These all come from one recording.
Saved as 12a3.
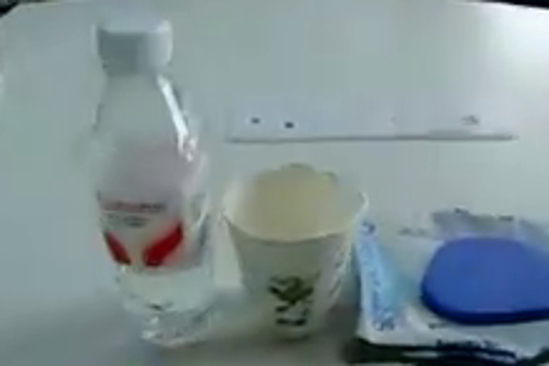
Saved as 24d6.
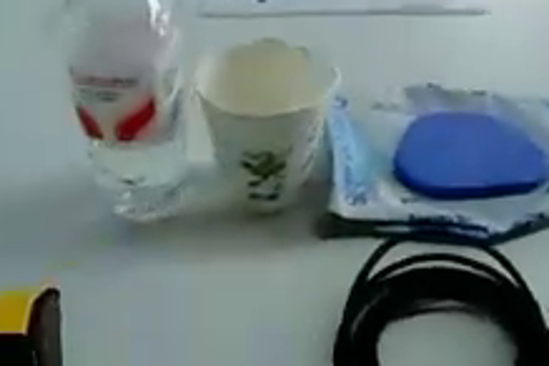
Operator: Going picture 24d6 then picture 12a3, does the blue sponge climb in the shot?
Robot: No.
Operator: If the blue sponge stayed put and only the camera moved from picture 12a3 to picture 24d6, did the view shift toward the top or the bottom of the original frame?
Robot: The bottom.
